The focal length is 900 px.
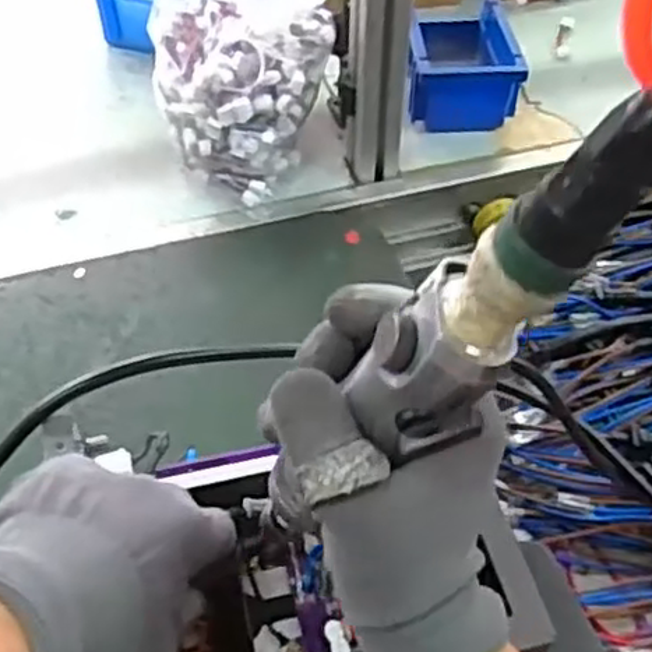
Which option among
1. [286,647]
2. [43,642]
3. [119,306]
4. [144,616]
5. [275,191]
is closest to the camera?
[43,642]

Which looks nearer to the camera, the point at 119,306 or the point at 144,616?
the point at 144,616

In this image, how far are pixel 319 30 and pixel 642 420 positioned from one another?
16.52 inches

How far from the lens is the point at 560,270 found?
24.0cm

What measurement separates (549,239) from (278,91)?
1.790 feet

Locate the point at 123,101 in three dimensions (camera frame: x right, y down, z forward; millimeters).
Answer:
(-200, -222, 885)

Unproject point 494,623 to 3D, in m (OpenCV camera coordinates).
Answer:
(0.062, 0.109, 0.336)

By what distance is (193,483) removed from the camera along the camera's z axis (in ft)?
1.422

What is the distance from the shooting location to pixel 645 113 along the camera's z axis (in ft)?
0.676

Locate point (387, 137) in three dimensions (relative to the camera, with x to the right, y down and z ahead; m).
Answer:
(0.053, -0.164, 0.773)

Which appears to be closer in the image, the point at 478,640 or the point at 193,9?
the point at 478,640

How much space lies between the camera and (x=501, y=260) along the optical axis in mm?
244

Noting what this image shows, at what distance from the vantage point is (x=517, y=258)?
241mm

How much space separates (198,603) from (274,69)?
477 millimetres

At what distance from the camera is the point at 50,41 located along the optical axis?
0.994 m

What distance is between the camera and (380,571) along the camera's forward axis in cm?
31.1

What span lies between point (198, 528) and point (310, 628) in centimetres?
8.5

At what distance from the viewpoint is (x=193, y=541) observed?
37.0 centimetres

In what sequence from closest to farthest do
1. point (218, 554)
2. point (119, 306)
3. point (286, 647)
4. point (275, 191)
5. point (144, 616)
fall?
point (144, 616) → point (218, 554) → point (286, 647) → point (119, 306) → point (275, 191)

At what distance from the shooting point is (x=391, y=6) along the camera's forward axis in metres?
0.680

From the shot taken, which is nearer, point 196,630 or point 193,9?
point 196,630

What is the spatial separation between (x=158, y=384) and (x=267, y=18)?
0.324 m

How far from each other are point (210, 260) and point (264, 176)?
0.303 ft
